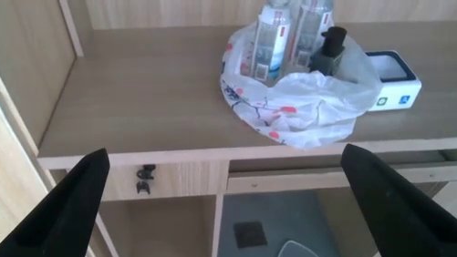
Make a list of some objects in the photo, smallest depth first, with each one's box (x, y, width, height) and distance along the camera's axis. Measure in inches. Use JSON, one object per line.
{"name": "clear plastic bottle", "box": [251, 0, 40, 83], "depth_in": 18.9}
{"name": "white plastic bag", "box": [221, 25, 161, 124], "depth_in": 18.9}
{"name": "clear plastic bottle", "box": [287, 0, 47, 70], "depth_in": 20.2}

